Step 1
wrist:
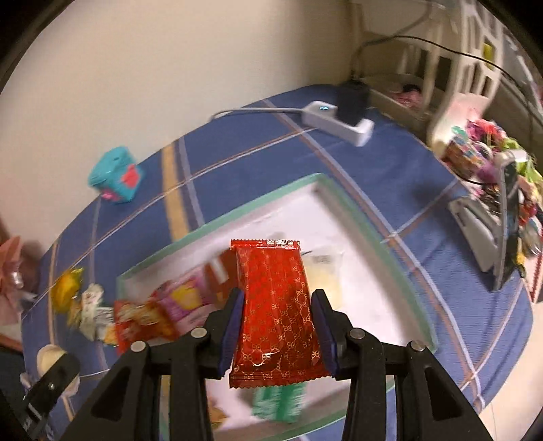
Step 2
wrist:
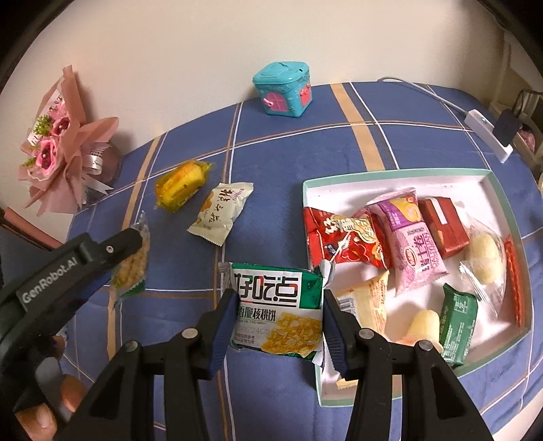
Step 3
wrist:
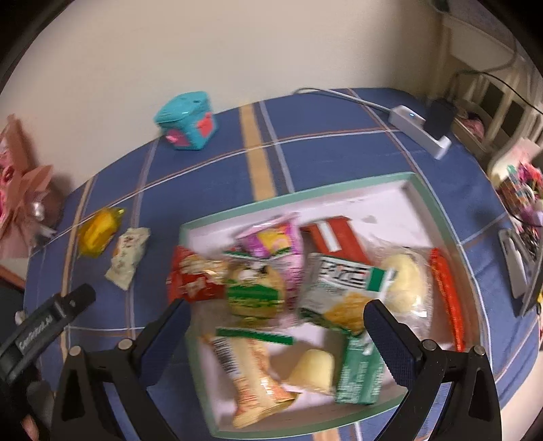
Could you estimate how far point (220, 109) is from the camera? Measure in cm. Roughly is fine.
From where the picture was taken, point (220, 109) is about 36 cm away.
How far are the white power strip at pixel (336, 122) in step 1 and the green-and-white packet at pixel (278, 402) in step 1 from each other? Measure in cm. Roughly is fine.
Between the white power strip at pixel (336, 122) in step 1 and the green-and-white packet at pixel (278, 402) in step 1, the distance is 36 cm.
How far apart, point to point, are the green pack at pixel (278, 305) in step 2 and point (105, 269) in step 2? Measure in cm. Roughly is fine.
As the crow flies, the green pack at pixel (278, 305) in step 2 to point (105, 269) in step 2 is 11 cm.
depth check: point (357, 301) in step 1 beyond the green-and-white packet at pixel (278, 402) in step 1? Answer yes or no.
yes
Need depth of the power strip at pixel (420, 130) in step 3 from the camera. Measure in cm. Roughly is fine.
The distance between the camera and the power strip at pixel (420, 130) in step 3 comes out to 25 cm.
